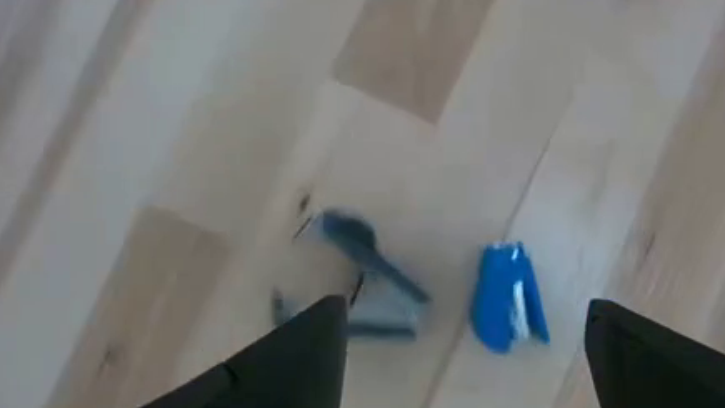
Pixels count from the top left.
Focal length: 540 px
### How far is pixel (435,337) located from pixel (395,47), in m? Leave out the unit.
0.115

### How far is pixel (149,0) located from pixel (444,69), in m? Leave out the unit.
0.119

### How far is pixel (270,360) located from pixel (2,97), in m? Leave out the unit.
0.203

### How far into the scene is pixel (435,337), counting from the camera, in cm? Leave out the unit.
20.6

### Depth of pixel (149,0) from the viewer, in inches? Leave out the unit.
8.8

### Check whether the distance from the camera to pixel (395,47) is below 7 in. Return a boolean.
false

